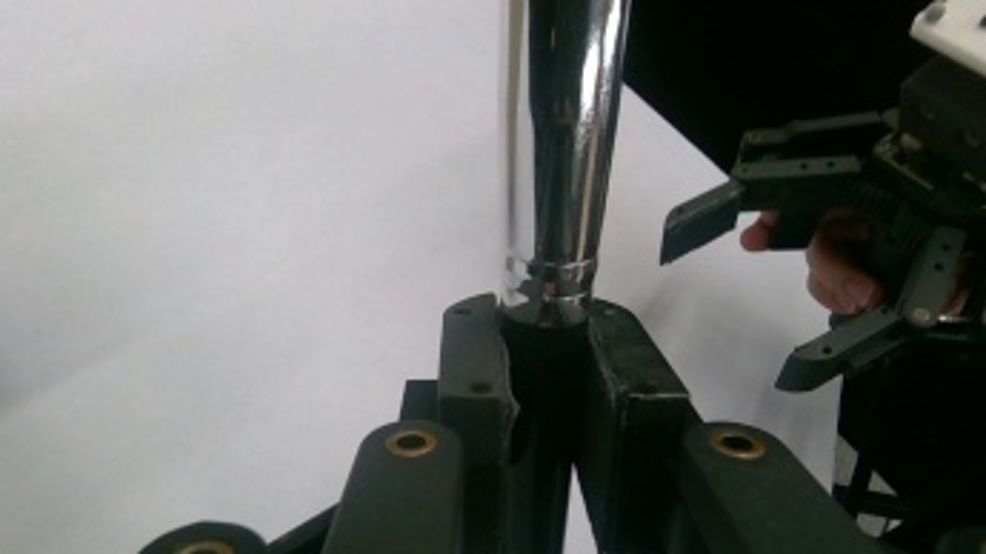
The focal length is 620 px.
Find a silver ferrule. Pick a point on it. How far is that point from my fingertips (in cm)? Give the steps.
Where the fingertips would meet: pixel (527, 353), depth ≈ 11.2 cm
Silver ferrule: pixel (567, 35), depth ≈ 7.4 cm
Forward = object depth - fingertip depth = 7.4 - 11.2 = -3.8 cm
Right of the fingertips ≈ 0.2 cm
Down from the fingertips ≈ -3.9 cm
Total distance = √(forward² + right² + down²) = √((-3.8)² + 0.2² + (-3.9)²) = 5.4 cm
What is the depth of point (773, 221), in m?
0.277
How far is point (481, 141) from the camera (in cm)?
34.2
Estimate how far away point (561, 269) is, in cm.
9.0
